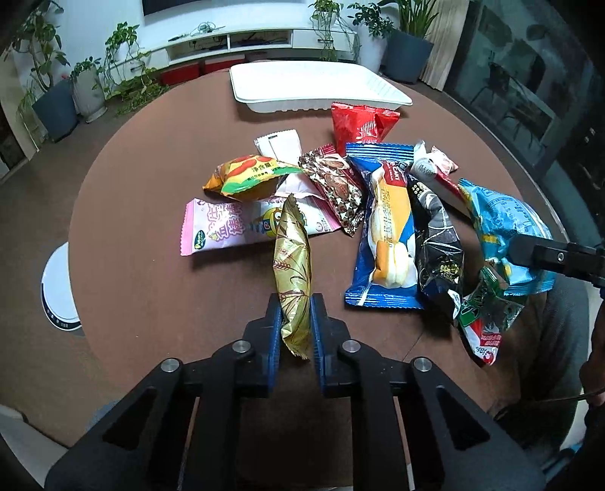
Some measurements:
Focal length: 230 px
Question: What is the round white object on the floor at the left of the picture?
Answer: Probably a robot vacuum cleaner

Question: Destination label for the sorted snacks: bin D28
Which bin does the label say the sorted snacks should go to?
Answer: The sorted snacks should go to bin D28.

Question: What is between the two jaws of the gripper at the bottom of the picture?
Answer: A gold-coloured wrapped snack

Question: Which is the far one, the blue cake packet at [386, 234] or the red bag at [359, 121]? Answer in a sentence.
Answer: The red bag is the farther one.

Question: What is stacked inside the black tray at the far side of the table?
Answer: The tray at the far side of the table is white, not black, and it looks empty.

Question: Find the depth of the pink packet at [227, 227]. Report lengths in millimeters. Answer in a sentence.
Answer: That's 165 millimetres.

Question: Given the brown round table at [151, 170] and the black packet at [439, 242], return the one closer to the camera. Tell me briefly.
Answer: Should be the black packet.

